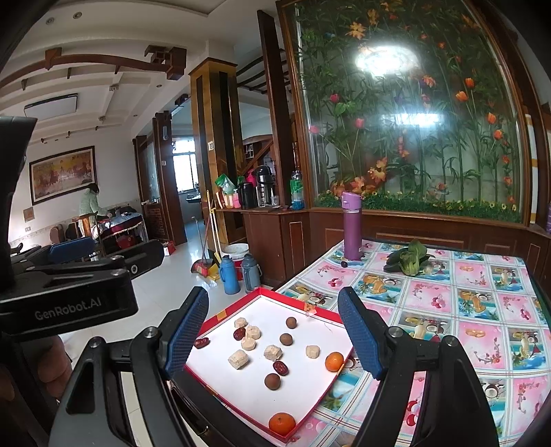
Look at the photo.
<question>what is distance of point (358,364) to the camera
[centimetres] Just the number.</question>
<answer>28.0</answer>
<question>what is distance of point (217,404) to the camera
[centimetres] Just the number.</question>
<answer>22.8</answer>
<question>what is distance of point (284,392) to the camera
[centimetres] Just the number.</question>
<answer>24.6</answer>
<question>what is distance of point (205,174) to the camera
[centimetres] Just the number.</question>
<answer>224.1</answer>
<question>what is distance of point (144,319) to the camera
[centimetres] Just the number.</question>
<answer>148.9</answer>
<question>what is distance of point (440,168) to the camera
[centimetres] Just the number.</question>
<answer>103.3</answer>
